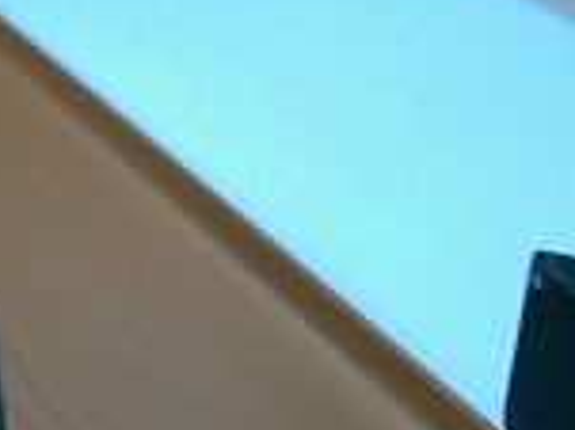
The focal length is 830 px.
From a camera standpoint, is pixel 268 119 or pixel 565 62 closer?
pixel 268 119

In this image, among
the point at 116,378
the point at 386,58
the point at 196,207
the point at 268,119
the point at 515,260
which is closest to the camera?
the point at 116,378

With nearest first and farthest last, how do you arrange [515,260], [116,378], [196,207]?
[116,378], [196,207], [515,260]

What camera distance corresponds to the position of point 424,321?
267 mm

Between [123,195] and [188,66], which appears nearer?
[123,195]

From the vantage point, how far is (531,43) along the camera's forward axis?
1.334 ft

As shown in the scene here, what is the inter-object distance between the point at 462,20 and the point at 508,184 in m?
0.12

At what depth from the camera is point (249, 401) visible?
8.91 inches

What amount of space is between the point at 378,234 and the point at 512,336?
5.3cm

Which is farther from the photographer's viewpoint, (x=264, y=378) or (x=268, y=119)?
(x=268, y=119)

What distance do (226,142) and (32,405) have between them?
5.45 inches

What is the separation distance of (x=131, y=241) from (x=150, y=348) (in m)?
0.04

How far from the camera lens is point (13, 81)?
0.32 m

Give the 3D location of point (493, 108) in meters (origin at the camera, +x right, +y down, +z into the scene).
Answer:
(0.080, -0.043, 0.362)

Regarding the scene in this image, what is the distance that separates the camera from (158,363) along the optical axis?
0.23 m

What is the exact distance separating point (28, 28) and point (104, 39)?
3.5 centimetres

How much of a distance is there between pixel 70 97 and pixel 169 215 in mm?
69

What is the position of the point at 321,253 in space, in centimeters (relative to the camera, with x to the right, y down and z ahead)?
(1.0, 1.3, 28.1)

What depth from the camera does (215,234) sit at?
0.27m

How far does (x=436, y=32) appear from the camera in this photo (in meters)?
0.40

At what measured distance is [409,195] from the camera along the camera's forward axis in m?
0.31

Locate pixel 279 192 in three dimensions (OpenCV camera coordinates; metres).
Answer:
(-0.004, -0.008, 0.300)

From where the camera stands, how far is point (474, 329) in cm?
26.8
